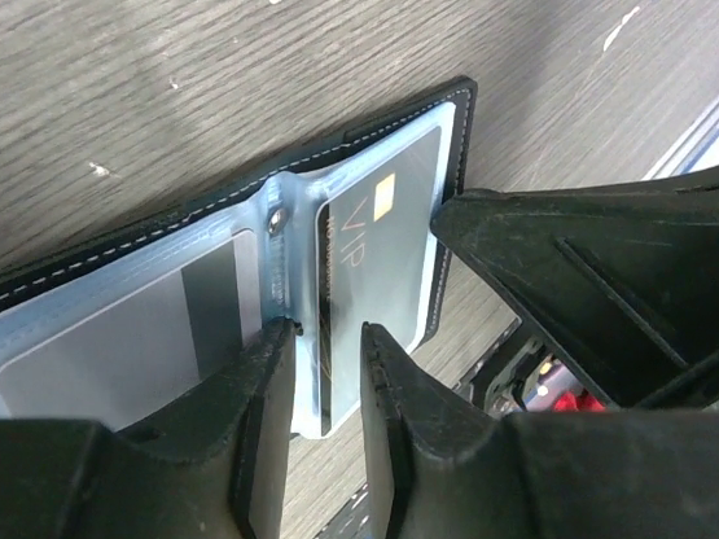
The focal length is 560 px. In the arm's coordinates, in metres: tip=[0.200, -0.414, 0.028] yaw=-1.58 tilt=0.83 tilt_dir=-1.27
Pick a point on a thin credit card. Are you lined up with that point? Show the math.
Thin credit card: at (376, 242)
Where the gripper would land if it went straight down: (314, 320)
Offset right in the picture ≈ 0.026 m
Offset up in the picture ≈ 0.012 m
Picture right, in the arm's axes = (cos(yaw), sin(yaw)) = (cos(-1.58), sin(-1.58)) = (-0.009, -1.000)
Picture up, in the arm's axes = (-sin(yaw), cos(yaw)) = (1.000, -0.009)
Move = offset right × picture right + offset up × picture up = 0.026 × (-0.009, -1.000) + 0.012 × (1.000, -0.009) = (0.012, -0.026) m
New position = tip + move = (0.200, -0.414) + (0.012, -0.026) = (0.212, -0.440) m
Distance to move = √(0.012² + (-0.026)²) = 0.029 m
Lined up (within 0.02 m)? 0.029 ≥ 0.02, so no
